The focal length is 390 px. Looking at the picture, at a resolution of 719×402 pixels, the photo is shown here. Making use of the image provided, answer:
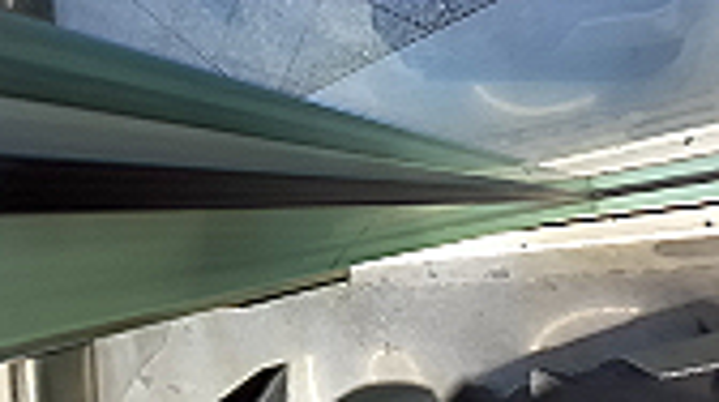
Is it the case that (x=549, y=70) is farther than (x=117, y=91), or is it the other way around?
(x=549, y=70)

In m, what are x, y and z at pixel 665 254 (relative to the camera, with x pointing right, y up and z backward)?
(0.650, -0.113, -0.821)

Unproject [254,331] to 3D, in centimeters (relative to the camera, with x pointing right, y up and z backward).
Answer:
(-42.9, -54.0, -160.0)

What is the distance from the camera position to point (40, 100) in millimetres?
134

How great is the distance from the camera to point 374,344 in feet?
4.133

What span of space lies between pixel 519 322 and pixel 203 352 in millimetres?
1458

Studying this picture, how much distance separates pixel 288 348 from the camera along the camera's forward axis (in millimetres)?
1489

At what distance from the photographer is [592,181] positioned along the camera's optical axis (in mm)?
777

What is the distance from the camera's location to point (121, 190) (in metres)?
0.121

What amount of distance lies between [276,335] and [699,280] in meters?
1.314

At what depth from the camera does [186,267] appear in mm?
168

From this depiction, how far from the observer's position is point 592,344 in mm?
900

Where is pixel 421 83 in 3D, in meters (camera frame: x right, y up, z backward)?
(0.177, 0.332, -1.089)

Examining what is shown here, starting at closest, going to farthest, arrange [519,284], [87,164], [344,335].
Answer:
1. [87,164]
2. [519,284]
3. [344,335]

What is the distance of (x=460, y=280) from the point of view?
1.089 metres

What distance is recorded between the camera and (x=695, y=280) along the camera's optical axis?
790mm

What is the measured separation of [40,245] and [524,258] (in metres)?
1.016

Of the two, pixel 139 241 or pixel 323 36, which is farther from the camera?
pixel 323 36

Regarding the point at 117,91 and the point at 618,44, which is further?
the point at 618,44

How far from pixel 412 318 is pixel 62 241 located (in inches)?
44.33

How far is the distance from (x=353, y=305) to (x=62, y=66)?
4.063 feet

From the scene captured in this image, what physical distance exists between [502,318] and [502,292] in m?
0.068

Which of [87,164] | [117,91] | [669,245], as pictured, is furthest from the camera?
[669,245]
